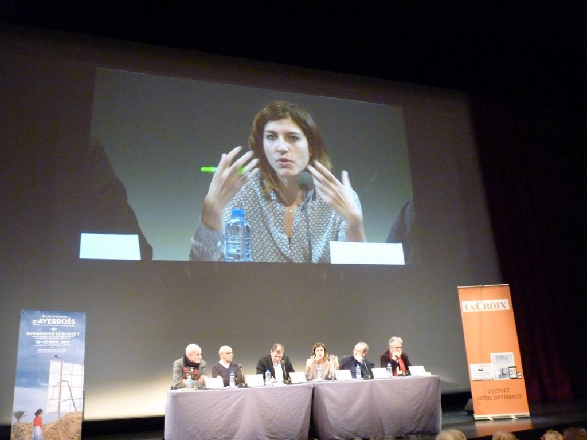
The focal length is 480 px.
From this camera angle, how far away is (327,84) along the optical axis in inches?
215

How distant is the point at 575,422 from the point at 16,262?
14.9 feet

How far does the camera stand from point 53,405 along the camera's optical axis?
3340mm

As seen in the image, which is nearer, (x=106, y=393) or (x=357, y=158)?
(x=106, y=393)

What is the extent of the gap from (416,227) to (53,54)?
398 cm

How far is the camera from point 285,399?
3.11 meters

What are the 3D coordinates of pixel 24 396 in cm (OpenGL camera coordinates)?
(-183, -120, -330)

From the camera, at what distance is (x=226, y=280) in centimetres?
449

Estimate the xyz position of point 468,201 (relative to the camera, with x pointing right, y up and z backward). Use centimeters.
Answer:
(203, 21, -562)

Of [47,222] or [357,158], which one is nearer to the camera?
[47,222]

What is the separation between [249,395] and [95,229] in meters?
2.13

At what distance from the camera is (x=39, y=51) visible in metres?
4.49

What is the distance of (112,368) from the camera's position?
13.2 feet

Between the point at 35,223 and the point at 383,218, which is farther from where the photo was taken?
the point at 383,218

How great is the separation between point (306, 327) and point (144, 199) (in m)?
1.91

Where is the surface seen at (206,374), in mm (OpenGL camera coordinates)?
(-742, -1310, -4109)

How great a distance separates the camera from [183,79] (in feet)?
15.9

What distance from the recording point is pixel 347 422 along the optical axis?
10.6ft

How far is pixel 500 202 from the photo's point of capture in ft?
18.7

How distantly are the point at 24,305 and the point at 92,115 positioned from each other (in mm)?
1782

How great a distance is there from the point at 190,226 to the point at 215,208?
0.94 feet
